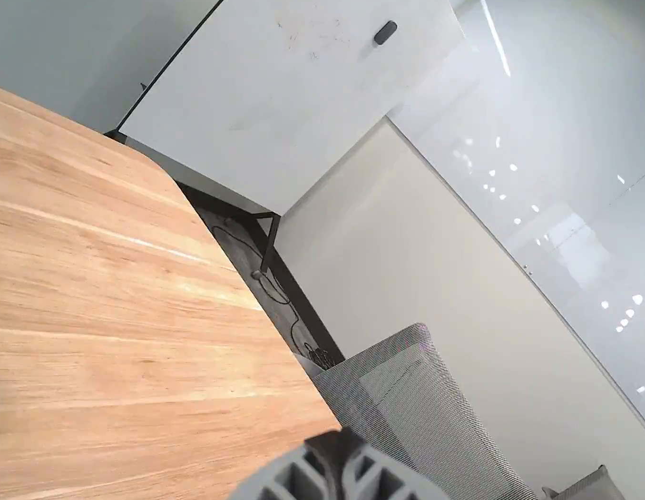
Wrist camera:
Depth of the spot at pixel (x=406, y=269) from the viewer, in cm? Approx. 272.0 centimetres
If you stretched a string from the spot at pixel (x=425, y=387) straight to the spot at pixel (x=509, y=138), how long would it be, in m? Approx. 2.047 metres
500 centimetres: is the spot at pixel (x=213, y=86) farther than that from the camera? No
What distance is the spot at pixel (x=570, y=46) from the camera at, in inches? Approx. 99.3 inches
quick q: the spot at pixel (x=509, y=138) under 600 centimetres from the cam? Yes
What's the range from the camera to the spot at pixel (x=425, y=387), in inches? Approx. 37.6 inches
